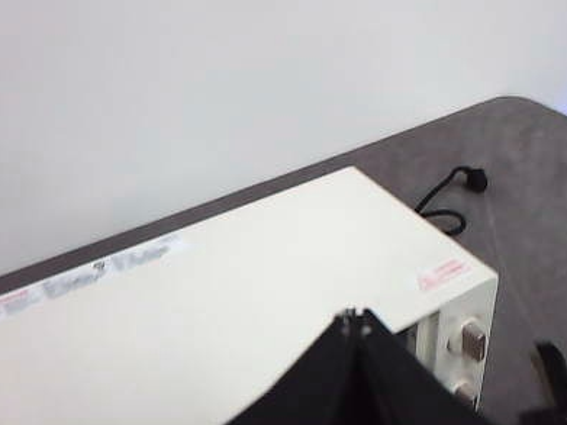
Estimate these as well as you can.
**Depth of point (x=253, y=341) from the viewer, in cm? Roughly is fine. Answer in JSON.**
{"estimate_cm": 46}

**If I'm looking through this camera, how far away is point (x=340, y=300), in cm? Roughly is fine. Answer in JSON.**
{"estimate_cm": 49}

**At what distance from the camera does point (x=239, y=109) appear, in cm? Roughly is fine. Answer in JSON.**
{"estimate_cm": 92}

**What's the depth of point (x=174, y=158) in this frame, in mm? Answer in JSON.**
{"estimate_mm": 907}

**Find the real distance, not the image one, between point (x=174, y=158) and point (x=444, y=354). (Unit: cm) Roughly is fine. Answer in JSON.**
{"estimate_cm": 51}

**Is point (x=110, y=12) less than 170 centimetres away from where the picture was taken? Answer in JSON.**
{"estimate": true}

